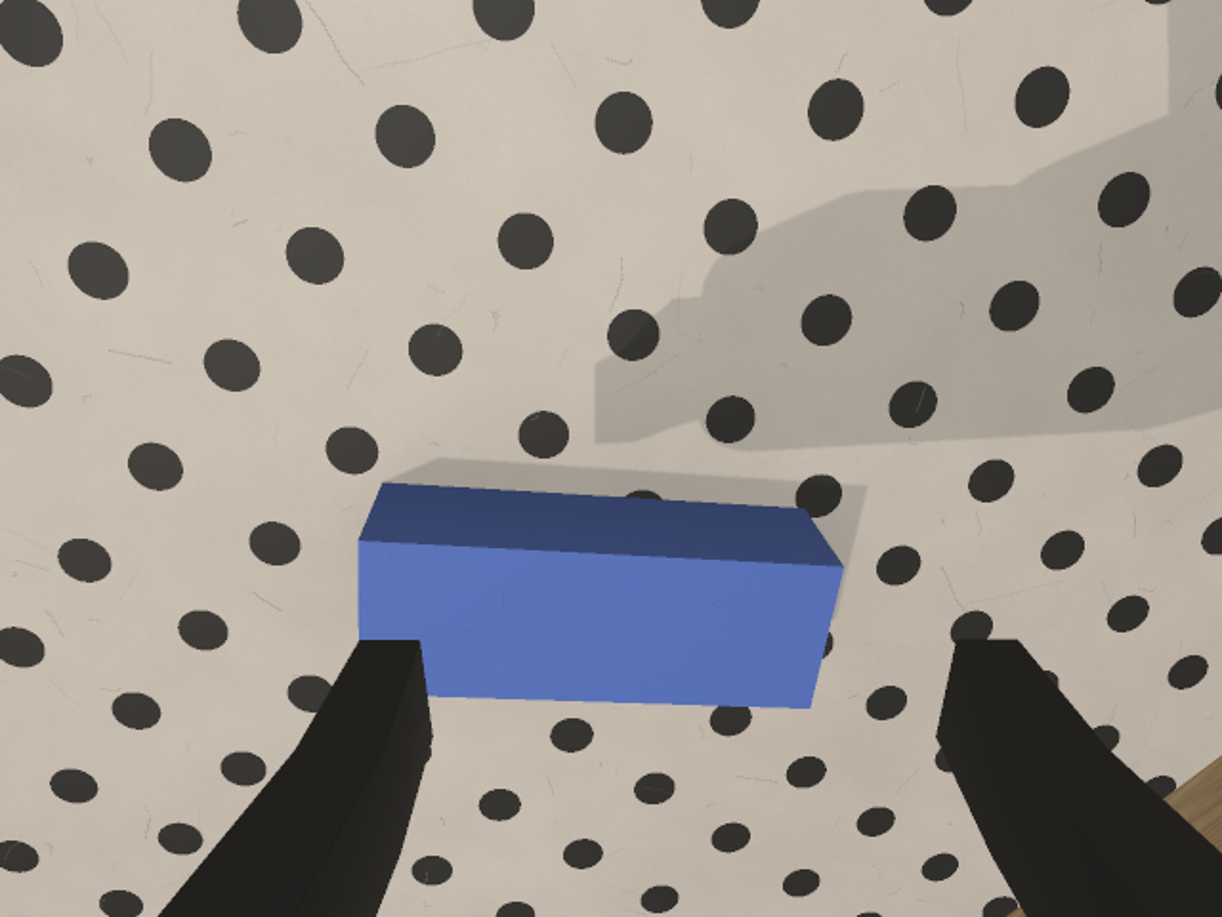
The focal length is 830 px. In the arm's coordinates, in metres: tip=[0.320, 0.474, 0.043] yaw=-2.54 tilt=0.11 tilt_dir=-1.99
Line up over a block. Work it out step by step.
Block: pixel (598, 595)
Going straight down, the gripper lands at: (627, 467)
Error right in the picture ≈ -0.010 m
Error up in the picture ≈ -0.018 m
Picture right, in the arm's axes = (cos(yaw), sin(yaw)) = (cos(-2.54), sin(-2.54)) = (-0.824, -0.566)
Picture up, in the arm's axes = (-sin(yaw), cos(yaw)) = (0.566, -0.824)
Move = error right * picture right + error up * picture up = -0.010 * (-0.824, -0.566) + (-0.018) * (0.566, -0.824) = (-0.002, 0.020) m
Target = tip + move = (0.320, 0.474) + (-0.002, 0.020) = (0.318, 0.494) m
Distance to move = sqrt((-0.002)^2 + 0.020^2) = 0.02010 m
Already lined up (within 0.02 m)? 0.02010 >= 0.02, so no
